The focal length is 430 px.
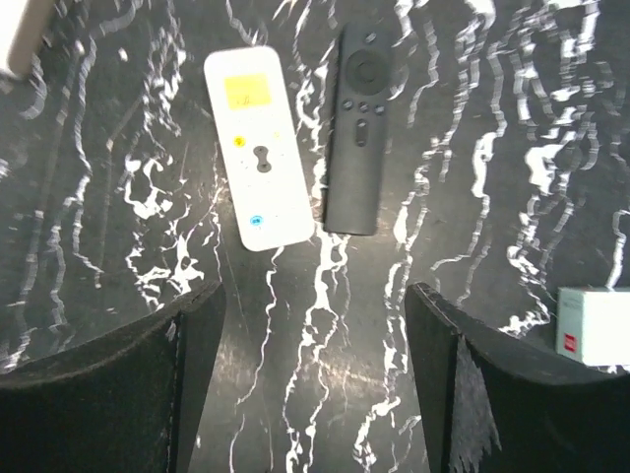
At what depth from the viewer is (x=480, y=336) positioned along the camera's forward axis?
0.299ft

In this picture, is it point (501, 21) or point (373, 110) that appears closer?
point (373, 110)

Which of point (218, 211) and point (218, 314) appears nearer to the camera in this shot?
point (218, 314)

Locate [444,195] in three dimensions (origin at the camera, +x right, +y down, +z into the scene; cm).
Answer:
(10.1, -3.2, 32.7)

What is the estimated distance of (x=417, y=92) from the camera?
322mm

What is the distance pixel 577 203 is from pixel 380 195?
0.173 m

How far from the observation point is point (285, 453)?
312mm

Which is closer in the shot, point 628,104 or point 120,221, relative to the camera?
point 120,221

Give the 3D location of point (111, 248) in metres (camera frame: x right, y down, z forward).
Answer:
(-0.136, 0.008, 0.292)

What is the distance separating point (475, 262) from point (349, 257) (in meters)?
0.103

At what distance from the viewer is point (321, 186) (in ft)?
1.026

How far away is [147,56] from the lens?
11.55 inches

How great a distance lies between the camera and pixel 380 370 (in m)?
0.322

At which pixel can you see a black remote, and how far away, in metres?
[356, 129], 0.304 metres

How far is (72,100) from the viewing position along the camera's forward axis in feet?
0.941

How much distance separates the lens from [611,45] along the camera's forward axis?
1.141 ft

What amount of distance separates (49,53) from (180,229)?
14.0cm

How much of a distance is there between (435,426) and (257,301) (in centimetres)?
21.2

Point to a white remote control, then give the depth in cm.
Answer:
(258,148), 28.2 cm
